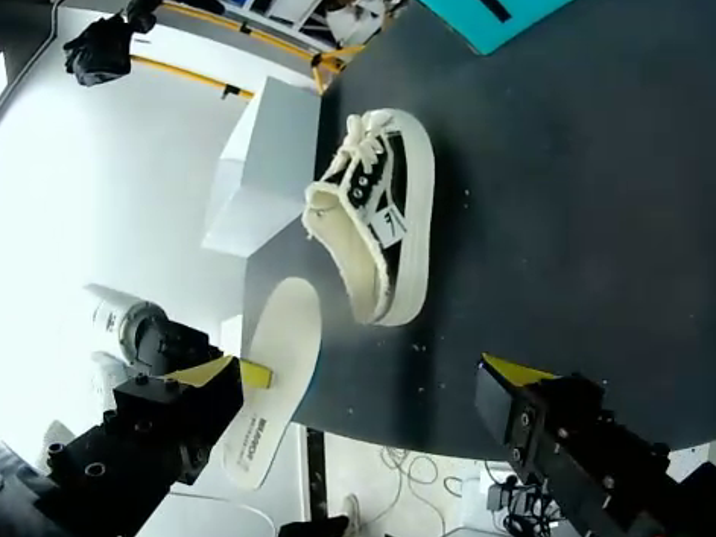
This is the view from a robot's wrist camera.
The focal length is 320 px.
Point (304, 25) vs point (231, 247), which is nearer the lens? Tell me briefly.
Point (231, 247) is closest.
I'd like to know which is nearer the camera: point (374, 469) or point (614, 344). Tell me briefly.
Point (614, 344) is the nearer one.
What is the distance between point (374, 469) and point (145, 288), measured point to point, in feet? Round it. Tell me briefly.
Straight line: 5 ft.
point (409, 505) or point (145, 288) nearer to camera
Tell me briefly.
Point (409, 505) is the nearer one.
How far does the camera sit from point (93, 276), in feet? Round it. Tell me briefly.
I'd say 4 ft.
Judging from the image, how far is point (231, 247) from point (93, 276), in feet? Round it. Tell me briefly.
They're about 4 ft apart.
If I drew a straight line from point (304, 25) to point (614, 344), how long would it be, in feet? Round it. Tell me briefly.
About 9 ft apart.
